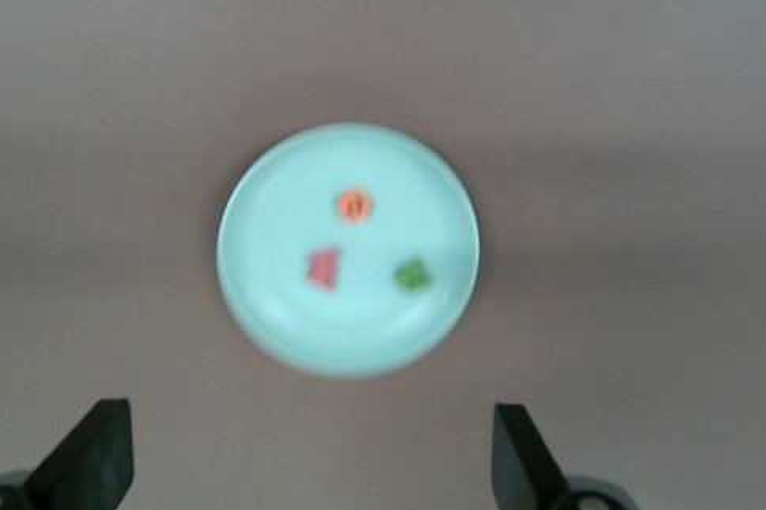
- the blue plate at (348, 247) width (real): 0.20 m
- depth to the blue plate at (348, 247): 0.49 m
